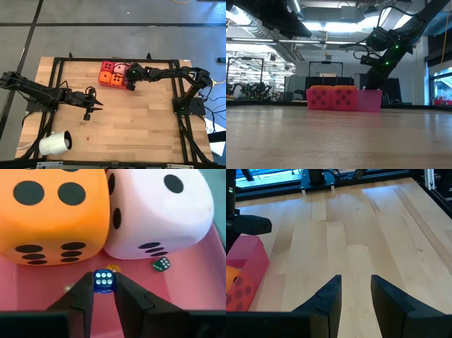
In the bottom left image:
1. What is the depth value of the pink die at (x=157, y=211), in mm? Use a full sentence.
The pink die at (x=157, y=211) sits 109 mm from the camera.
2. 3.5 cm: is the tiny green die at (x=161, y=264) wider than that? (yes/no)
No.
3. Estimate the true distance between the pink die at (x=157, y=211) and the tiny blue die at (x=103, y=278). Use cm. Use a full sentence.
Going straight from the pink die at (x=157, y=211) to the tiny blue die at (x=103, y=278) covers 6.2 cm.
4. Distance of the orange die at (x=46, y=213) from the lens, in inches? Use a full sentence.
The orange die at (x=46, y=213) sits 3.5 in from the camera.
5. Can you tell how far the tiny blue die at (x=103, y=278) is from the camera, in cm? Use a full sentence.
The range from the camera to the tiny blue die at (x=103, y=278) is 9.9 cm.
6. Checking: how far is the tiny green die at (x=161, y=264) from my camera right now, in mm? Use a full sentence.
The estimated depth of the tiny green die at (x=161, y=264) from the camera is 176 mm.
